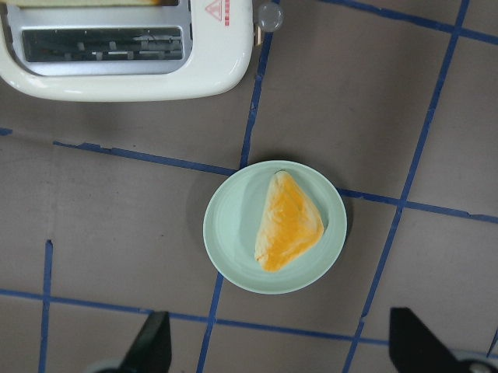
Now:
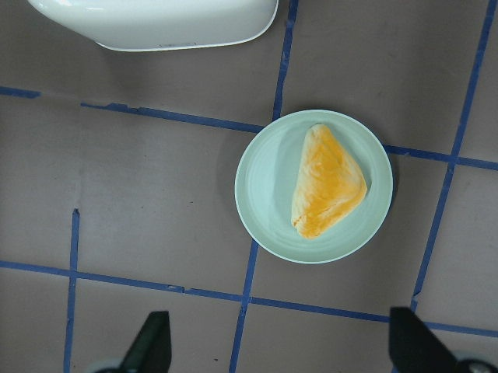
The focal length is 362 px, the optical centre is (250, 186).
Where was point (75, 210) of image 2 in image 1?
[49, 240]
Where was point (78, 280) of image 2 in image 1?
[51, 303]
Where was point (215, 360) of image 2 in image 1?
[182, 371]
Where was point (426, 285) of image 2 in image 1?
[372, 309]
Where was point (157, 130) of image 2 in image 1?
[129, 169]
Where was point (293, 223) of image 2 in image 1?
[256, 259]
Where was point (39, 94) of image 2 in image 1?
[11, 131]
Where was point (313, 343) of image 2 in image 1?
[272, 357]
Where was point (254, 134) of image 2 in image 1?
[222, 176]
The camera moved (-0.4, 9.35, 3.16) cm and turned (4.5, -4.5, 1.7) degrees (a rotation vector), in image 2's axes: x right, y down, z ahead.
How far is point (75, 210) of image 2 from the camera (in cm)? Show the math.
Match in image 1: (49, 240)
Lens distortion: small
Without the rotation = (49, 240) rotated by (-4.5, 4.5, -1.7) degrees = (84, 272)
Parallax in y = 272 − 210 = 62 px
Pixels from centre = 272 − 186 = 86 px
Depth = (focal length × move down − pixels from centre × move ahead) ÷ parallax = (362 × 9.35 − 86 × 3.16) ÷ 62 = (3384.7 − 271.76) ÷ 62 = 3112.94 ÷ 62 = 50.2 cm
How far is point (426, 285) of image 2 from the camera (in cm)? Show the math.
Match in image 1: (372, 309)
Lens distortion: small
Without the rotation = (372, 309) rotated by (-4.5, 4.5, -1.7) degrees = (413, 342)
Parallax in y = 342 − 285 = 57 px
Pixels from centre = 342 − 186 = 156 px
Depth = (focal length × move down − pixels from centre × move ahead) ÷ parallax = (362 × 9.35 − 156 × 3.16) ÷ 57 = (3384.7 − 492.96) ÷ 57 = 2891.74 ÷ 57 = 50.7 cm
